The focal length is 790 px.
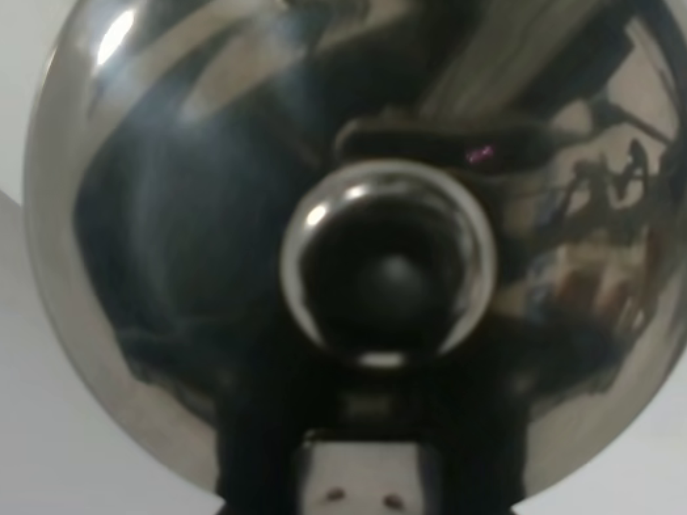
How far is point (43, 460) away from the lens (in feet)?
1.353

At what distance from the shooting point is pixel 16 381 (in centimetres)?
42.5

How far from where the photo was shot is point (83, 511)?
1.342 feet

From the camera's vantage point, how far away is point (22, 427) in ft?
1.364

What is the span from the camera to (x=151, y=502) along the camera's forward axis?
424 millimetres
